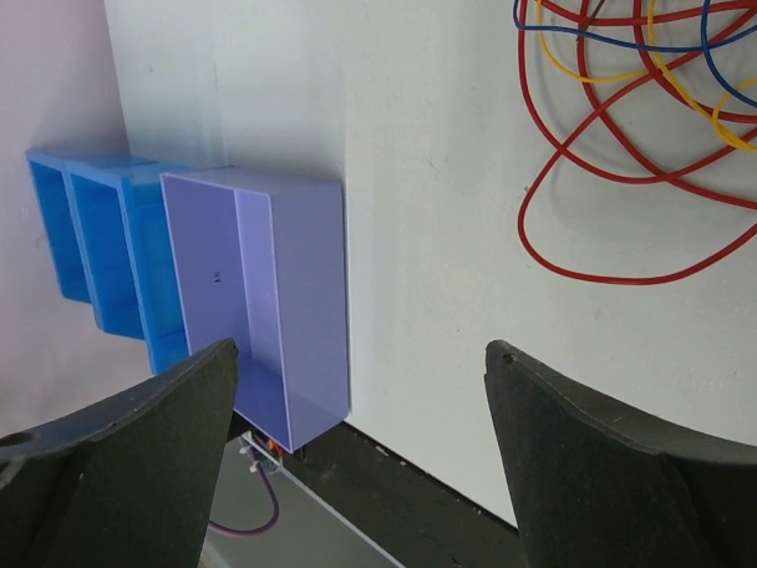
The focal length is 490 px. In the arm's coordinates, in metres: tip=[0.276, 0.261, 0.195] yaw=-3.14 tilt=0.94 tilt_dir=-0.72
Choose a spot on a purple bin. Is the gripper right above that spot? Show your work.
Purple bin: pixel (257, 238)
Where the gripper would land: (594, 253)
Error right in the picture ≈ -0.324 m
Error up in the picture ≈ -0.039 m, ignoring height (the point only appears above the landing spot because of the viewpoint)
Picture right, in the arm's axes = (cos(yaw), sin(yaw)) = (cos(-3.14), sin(-3.14)) = (-1.000, -0.002)
Picture up, in the arm's axes = (-sin(yaw), cos(yaw)) = (0.002, -1.000)
Move = error right · picture right + error up · picture up = -0.324 · (-1.000, -0.002) + (-0.039) · (0.002, -1.000) = (0.324, 0.040) m
Goal = tip + move = (0.276, 0.261) + (0.324, 0.040) = (0.600, 0.301) m
Distance to move = √(0.324² + 0.040²) = 0.326 m
Lined up (within 0.02 m)? 0.326 ≥ 0.02, so no
